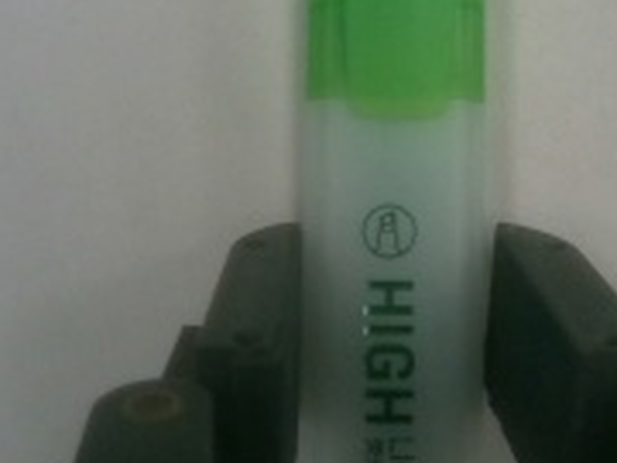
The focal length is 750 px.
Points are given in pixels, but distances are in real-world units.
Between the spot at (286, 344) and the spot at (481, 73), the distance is 0.04 m.
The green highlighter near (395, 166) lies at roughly 0.08 m from the camera.
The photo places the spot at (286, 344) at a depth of 0.07 m.
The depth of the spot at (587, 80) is 0.11 m.
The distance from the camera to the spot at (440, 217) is 0.08 m.
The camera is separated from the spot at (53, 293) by 0.12 m.
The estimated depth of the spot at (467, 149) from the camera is 0.08 m.
